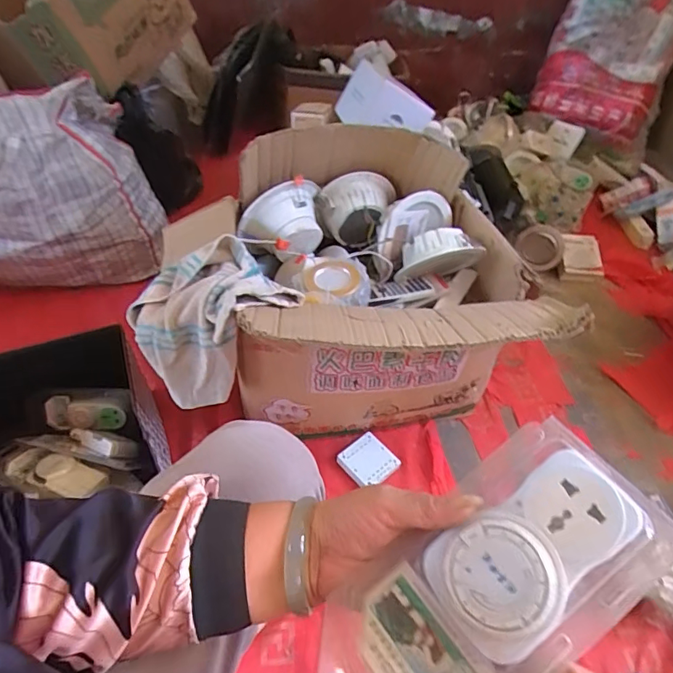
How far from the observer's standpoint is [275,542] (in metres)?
0.32

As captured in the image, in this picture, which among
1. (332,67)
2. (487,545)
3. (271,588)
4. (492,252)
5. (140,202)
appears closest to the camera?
(487,545)

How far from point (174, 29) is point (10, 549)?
156.6cm

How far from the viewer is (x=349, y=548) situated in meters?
0.31

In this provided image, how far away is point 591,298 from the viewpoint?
1.32m

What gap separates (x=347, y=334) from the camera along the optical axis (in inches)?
23.38

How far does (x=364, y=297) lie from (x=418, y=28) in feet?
4.50

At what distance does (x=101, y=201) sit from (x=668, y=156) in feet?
6.45

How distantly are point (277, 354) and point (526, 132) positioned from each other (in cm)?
119.8

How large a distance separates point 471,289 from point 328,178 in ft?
1.14

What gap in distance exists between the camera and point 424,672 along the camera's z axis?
0.908ft

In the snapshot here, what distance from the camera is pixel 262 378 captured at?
810mm

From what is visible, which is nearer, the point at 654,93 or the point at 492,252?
the point at 492,252

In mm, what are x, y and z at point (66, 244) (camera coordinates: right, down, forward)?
(-612, -209, 1099)

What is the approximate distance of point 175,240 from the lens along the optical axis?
90.4 centimetres

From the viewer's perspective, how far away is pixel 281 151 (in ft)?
2.74

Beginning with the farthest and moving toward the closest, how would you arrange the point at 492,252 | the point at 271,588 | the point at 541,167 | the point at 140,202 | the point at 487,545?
the point at 541,167
the point at 140,202
the point at 492,252
the point at 271,588
the point at 487,545

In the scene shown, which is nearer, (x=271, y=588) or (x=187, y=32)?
(x=271, y=588)

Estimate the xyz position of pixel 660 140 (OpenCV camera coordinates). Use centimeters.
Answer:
(123.5, -74.7, 184.3)

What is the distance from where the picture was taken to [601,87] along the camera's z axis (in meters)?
1.60

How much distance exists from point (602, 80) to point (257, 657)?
6.156 ft

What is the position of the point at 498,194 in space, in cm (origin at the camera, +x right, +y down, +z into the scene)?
(47.6, -41.6, 141.9)
